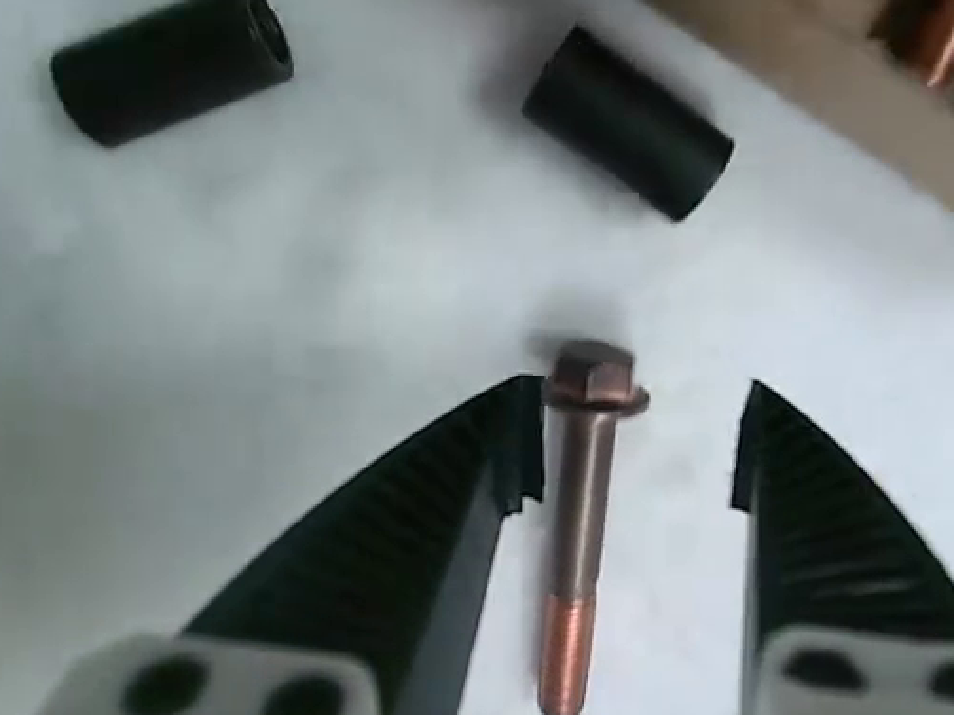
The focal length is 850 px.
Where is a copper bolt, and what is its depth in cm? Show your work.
Position in the image: (583, 530)
Opposite edges: (590, 659), (596, 342)
Size in the image = sqrt((596 - 590)^2 + (659 - 342)^2) = 317 px
Physical size: about 6.2 cm
Distance = focal length * physical size / size in the image = 850 * 6.2 / 317 = 16.6 cm
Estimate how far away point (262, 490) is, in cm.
16.3
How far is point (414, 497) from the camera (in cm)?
10.4
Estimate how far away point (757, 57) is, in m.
0.14
